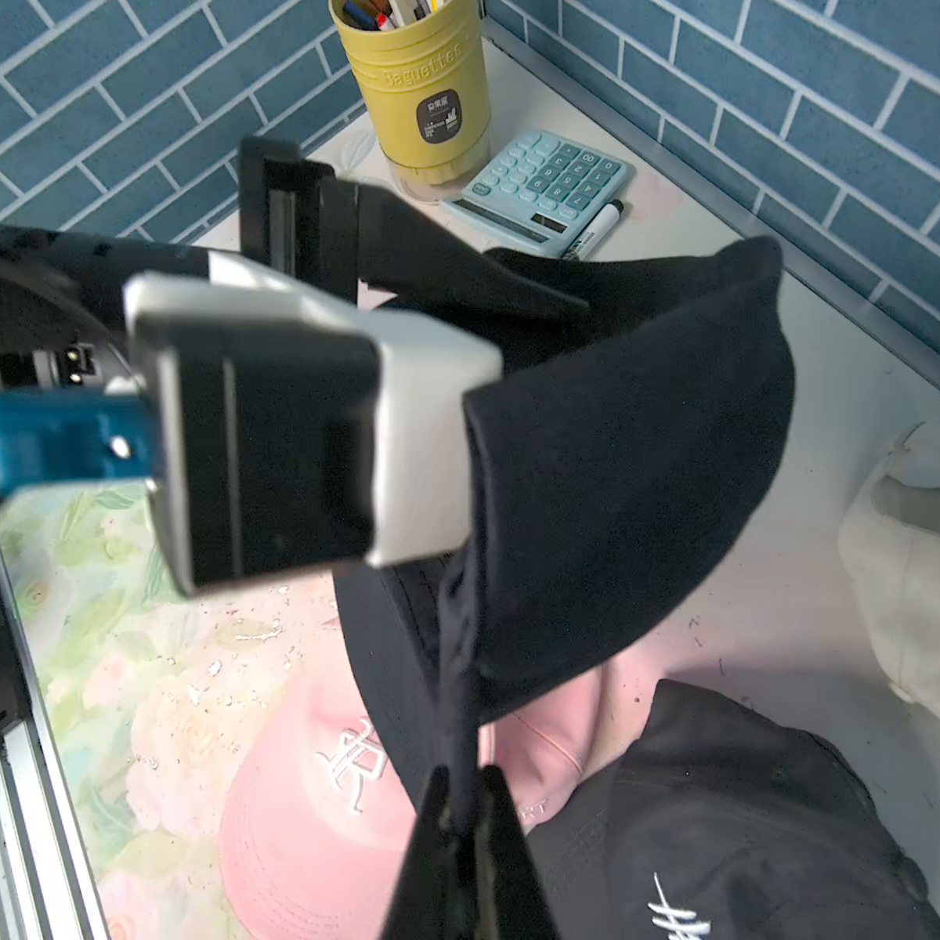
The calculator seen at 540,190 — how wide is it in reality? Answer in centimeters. 12.2 centimeters.
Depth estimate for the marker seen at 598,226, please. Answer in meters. 0.473 meters.
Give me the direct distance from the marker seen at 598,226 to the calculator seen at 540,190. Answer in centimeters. 6.5 centimeters.
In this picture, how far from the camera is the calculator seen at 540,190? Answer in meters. 0.491 meters.
